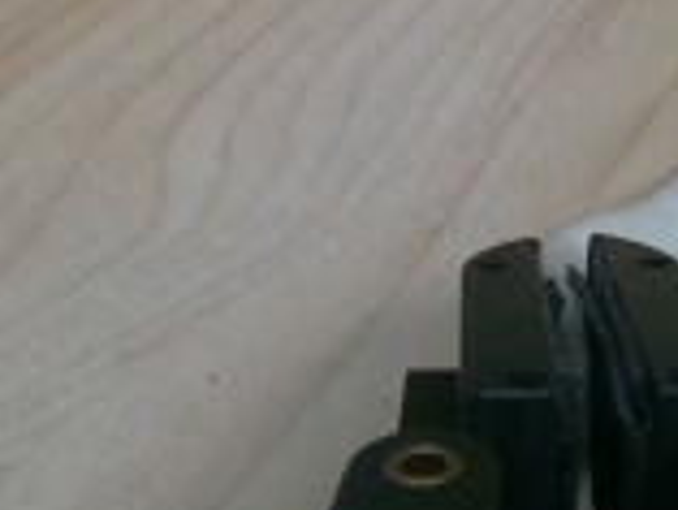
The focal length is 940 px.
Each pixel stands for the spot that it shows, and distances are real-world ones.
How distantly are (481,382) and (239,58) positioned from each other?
75mm

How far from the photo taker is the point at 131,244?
130 mm

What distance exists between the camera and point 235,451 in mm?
118

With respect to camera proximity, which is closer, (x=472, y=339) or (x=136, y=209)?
(x=472, y=339)

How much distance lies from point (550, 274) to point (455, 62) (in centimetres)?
3.5

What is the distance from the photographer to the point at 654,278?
94mm

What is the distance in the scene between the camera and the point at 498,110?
13.4 cm

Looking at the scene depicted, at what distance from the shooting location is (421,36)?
0.139 meters

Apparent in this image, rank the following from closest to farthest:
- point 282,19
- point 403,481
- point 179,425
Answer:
1. point 403,481
2. point 179,425
3. point 282,19

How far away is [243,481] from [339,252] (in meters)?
0.032

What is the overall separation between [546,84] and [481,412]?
0.230 feet

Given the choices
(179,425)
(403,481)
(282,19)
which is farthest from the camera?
(282,19)

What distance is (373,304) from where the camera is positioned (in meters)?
0.124

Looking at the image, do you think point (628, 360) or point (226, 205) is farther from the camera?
point (226, 205)

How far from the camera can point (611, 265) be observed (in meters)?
0.098

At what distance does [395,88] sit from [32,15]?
0.052 metres

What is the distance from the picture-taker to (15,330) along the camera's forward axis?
126 millimetres

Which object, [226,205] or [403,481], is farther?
[226,205]

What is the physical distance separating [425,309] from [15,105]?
0.206ft

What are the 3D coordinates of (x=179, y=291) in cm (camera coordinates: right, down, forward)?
(-2.0, 0.5, 12.7)

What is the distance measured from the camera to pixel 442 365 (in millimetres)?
120

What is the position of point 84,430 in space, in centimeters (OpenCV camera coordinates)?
(-3.1, 2.2, 12.0)

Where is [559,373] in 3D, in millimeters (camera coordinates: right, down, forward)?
(20, 10, 81)
